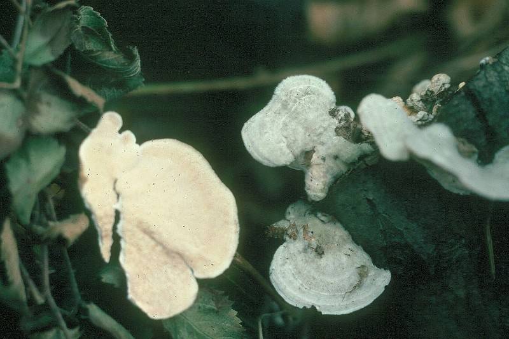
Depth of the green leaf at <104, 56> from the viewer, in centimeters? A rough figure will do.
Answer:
About 17 cm.
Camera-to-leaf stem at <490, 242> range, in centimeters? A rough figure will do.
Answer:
17 cm from the camera.
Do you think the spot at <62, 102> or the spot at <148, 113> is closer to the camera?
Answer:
I'd say the spot at <62, 102>.
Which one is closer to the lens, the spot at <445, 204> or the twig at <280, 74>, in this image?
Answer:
Looks like the spot at <445, 204>.
